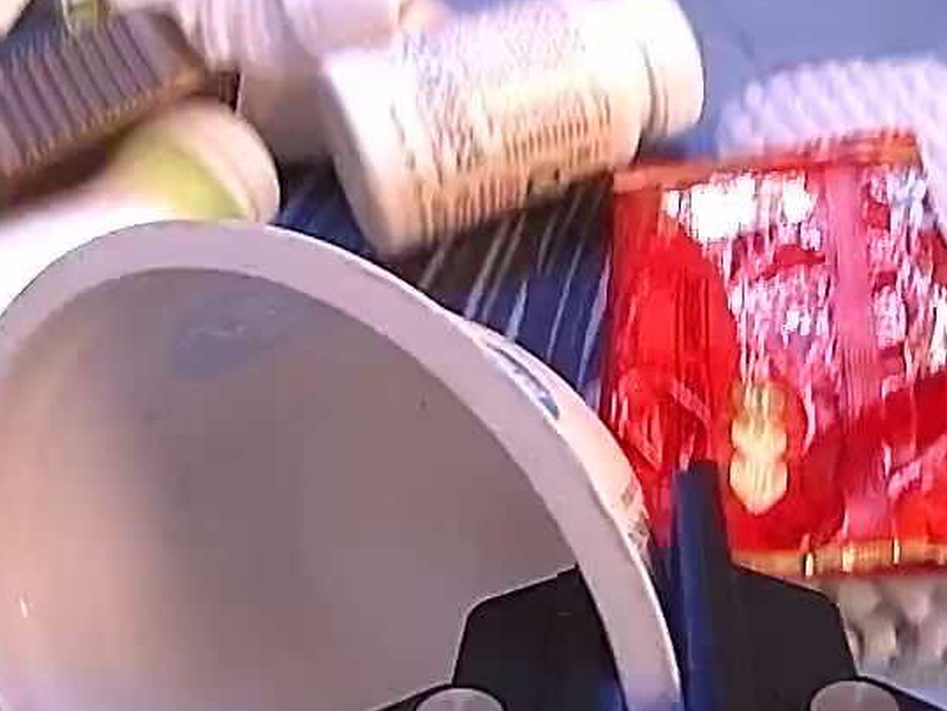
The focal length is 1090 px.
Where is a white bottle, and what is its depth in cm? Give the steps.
Location: (512, 113)
Edges: (336, 171), (692, 26)
Apparent size = √((692 - 336)² + (171 - 26)²) = 384 px
True size ≈ 9.1 cm
Distance from the camera = focal length × true size / apparent size = 1090 × 9.1 / 384 = 25.8 cm
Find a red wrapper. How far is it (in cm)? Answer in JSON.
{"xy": [820, 351], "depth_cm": 20.0}
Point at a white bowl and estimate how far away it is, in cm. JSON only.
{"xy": [221, 493], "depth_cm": 12.4}
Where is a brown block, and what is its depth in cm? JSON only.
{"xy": [80, 104], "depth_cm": 20.5}
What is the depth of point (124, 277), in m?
0.099
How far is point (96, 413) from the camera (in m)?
0.115
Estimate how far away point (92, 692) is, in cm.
11.6
